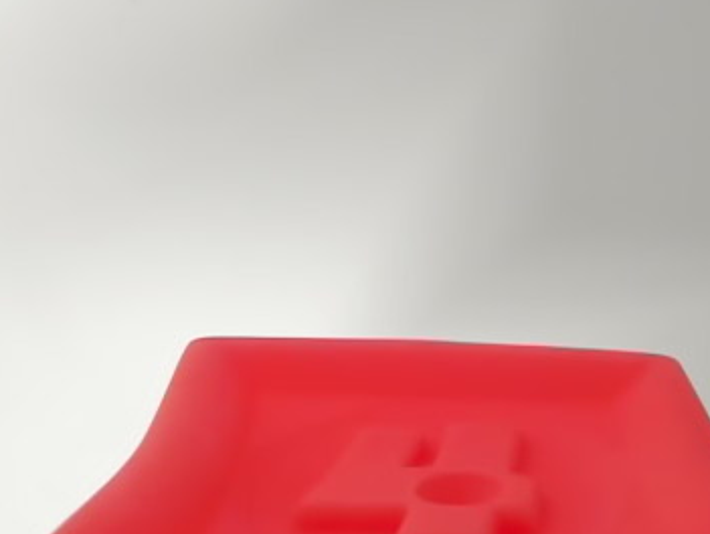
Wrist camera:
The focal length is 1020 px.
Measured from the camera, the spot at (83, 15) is twenty centimetres away.
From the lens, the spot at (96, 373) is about twenty-one centimetres away.
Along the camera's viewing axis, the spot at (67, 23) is twenty centimetres out.
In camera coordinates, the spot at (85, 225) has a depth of twenty-one centimetres.
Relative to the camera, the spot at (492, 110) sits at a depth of twenty centimetres.
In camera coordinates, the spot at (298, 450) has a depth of nine centimetres.
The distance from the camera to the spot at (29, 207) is twenty-one centimetres.
